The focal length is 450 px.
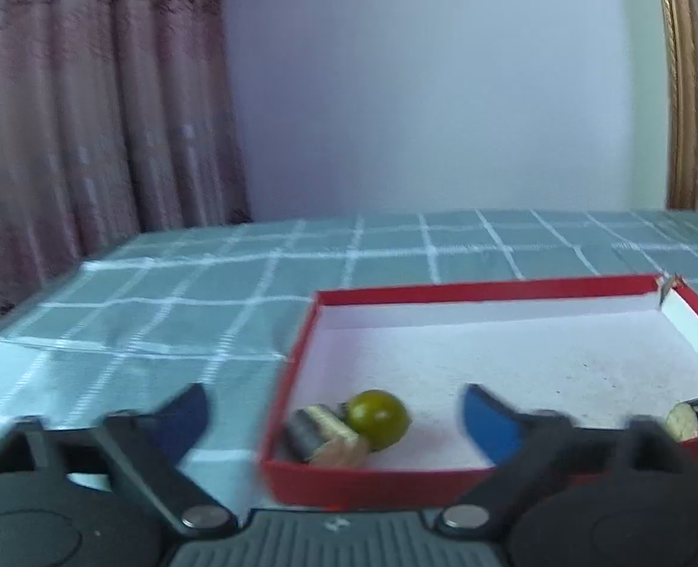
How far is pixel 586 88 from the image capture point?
3.019 ft

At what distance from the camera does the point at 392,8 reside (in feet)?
3.300

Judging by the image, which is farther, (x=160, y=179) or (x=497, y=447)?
(x=160, y=179)

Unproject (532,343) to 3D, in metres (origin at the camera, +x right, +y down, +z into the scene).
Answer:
(0.139, 0.045, 0.315)

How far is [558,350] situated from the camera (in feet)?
0.993

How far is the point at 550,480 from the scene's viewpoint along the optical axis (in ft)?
0.234

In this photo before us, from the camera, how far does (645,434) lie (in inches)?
3.15

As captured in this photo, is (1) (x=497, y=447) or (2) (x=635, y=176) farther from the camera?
(2) (x=635, y=176)

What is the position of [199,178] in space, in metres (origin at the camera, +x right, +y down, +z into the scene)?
(-0.429, -0.302, 1.207)

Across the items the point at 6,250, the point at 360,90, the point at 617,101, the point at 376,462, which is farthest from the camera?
the point at 360,90

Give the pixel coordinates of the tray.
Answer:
(469, 480)

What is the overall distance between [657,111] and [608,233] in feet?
1.976

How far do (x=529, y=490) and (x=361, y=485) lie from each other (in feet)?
0.440

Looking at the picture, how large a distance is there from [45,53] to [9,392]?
0.734 m

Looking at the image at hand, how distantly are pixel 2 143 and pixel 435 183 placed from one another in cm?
105.1

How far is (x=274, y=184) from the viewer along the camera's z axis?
4.344 ft

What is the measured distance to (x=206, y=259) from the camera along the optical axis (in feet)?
1.776

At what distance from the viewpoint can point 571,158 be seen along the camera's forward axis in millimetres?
1006
